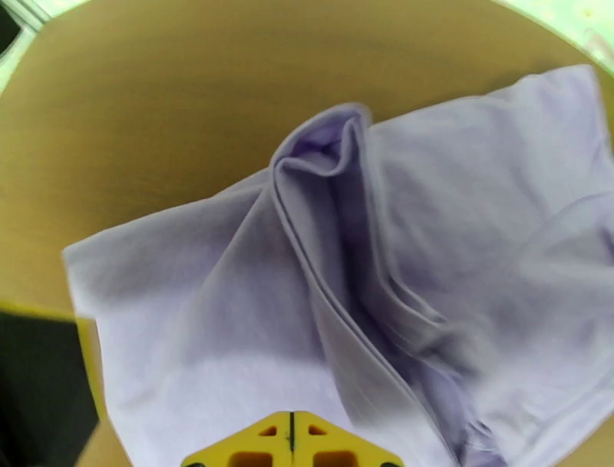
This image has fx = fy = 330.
Check: the shirt @ 321,292 nearer than 23 centimetres to camera? Answer yes or no.
Answer: yes
Of point 353,31 and point 285,455, which has the smaller depth?
Answer: point 285,455
State how much farther from the camera point 83,217 is than point 400,208. No need to be exact. Don't use digits.
Answer: three centimetres
Find the distance between point 112,348 and the camera. No need to be exact. Don't use digits.
Answer: fifteen centimetres
